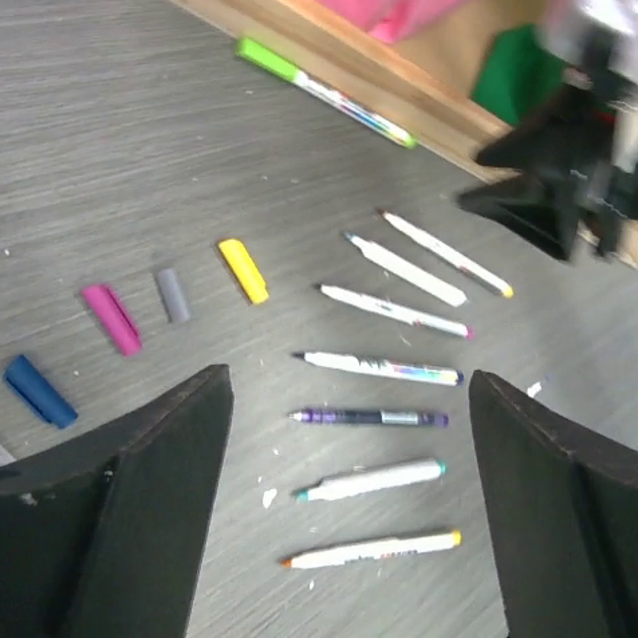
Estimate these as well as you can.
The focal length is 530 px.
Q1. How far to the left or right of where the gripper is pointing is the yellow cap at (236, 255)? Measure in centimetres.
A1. left by 7.1 centimetres

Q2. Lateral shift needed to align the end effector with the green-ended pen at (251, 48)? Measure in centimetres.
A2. left by 6.6 centimetres

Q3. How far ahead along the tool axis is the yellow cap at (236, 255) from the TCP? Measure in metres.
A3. 0.149 metres

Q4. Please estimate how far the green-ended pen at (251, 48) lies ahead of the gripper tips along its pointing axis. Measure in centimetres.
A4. 26.4 centimetres

